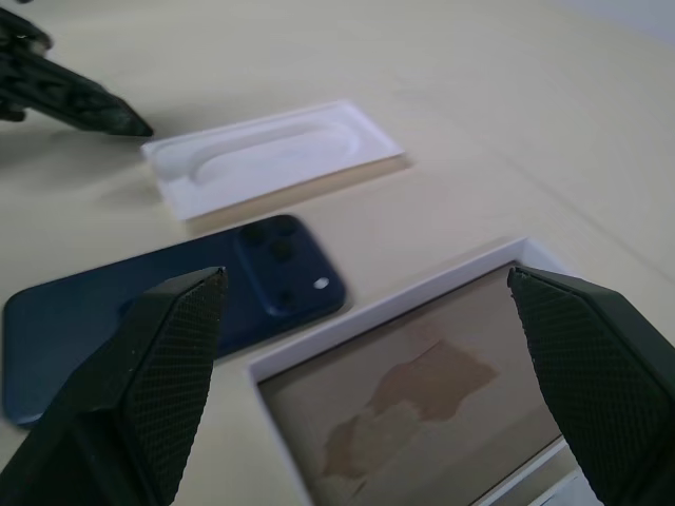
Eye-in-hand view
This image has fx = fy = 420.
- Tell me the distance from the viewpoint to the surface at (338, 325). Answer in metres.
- Close to 0.196 metres.
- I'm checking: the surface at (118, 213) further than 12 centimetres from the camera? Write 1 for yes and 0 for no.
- 1
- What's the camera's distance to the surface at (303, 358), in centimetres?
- Around 19.1 centimetres.
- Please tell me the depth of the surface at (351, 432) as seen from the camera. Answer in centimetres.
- It's 16.8 centimetres away.
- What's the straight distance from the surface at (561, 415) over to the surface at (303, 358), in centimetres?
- It's about 12.6 centimetres.
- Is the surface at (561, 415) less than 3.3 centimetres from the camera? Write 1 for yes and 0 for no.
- 0
